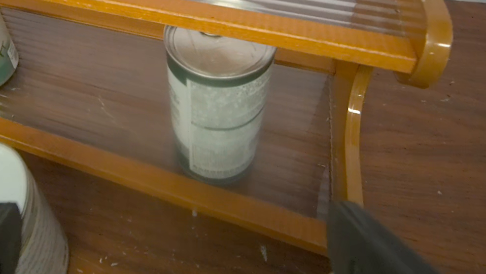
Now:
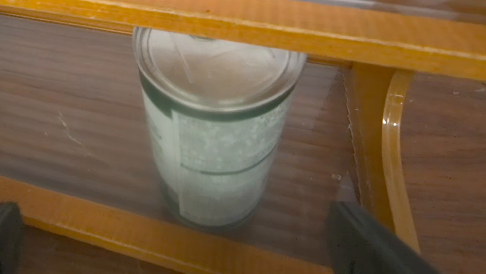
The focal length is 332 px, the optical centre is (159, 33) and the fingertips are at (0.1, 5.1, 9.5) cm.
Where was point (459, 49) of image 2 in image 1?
[360, 46]
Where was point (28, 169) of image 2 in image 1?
[75, 135]
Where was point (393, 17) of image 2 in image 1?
[328, 26]
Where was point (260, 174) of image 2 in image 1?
[248, 135]
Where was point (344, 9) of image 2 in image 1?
[299, 20]
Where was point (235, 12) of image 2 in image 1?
[229, 18]
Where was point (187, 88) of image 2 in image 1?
[197, 65]
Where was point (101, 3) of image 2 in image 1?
[146, 9]
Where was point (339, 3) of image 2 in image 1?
[301, 17]
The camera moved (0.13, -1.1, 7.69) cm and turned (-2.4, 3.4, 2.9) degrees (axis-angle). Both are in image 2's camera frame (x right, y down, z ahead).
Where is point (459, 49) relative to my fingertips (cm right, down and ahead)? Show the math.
Match in image 1: (360, 46)
Lens distortion: small
With the camera's turn undone = (360, 46) rotated by (2.4, -3.4, -2.9) degrees = (334, 23)
Disparity in x = 334 - 459 = -125 px
Pixels from centre = 334 - 159 = 175 px
Depth = (focal length × move right - pixels from centre × move ahead) / disparity = (332 × 0.13 - 175 × 7.69) / (-125) = (43.16 - 1345.75) / (-125) = -1302.59 / (-125) = 10.4 cm
Right of the camera = (x - centre x) × depth / focal length = (459 - 159) × 10.4 / 332 = 9.4 cm
Down from the camera = (y - centre y) × depth / focal length = (49 - 33) × 10.4 / 332 = 0.5 cm
Offset = (right, down, depth) - fingertips = (9.4, 0.5, 10.4) - (0.1, 5.1, 9.5) = (9.3, -4.6, 0.9) cm
If I closed now, would that point be between the fingertips? no
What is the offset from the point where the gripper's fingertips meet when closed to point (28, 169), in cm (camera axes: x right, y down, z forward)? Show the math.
Match in image 1: (75, 135)
Lens distortion: small
With the camera's turn undone = (75, 135) rotated by (2.4, -3.4, -2.9) degrees = (60, 126)
Disparity in y = 126 - 169 = -43 px
Pixels from centre = 126 - 33 = 93 px
Depth = (focal length × move down - pixels from centre × move ahead) / disparity = (332 × (-1.1) - 93 × 7.69) / (-43) = (-365.2 - 715.17) / (-43) = -1080.37 / (-43) = 25.1 cm
Right of the camera ≈ -9.9 cm
Down from the camera ≈ 9.6 cm
Offset = (right, down, depth) - fingertips = (-9.9, 9.6, 25.1) - (0.1, 5.1, 9.5) = (-10.0, 4.5, 15.6) cm
If I closed now, would that point be between the fingertips? no
